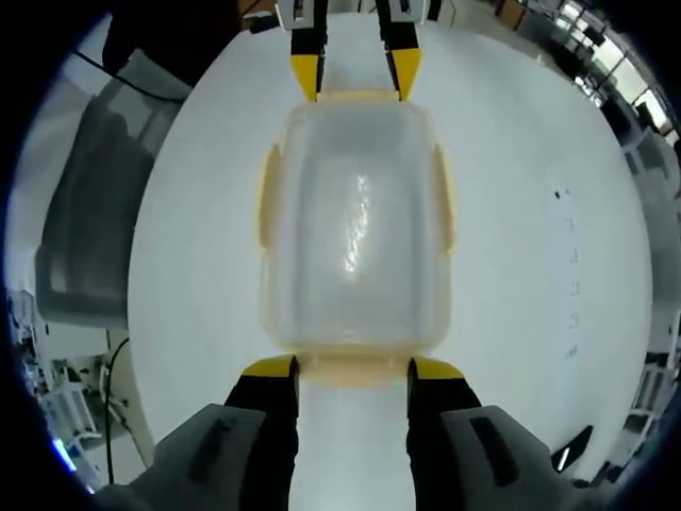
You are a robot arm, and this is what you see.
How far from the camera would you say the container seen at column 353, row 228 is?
Roughly 165 mm
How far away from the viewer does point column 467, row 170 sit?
Roughly 201 mm
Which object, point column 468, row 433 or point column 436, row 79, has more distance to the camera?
Point column 436, row 79
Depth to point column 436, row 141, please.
Roughly 207 mm
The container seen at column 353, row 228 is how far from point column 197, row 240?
Roughly 166 mm
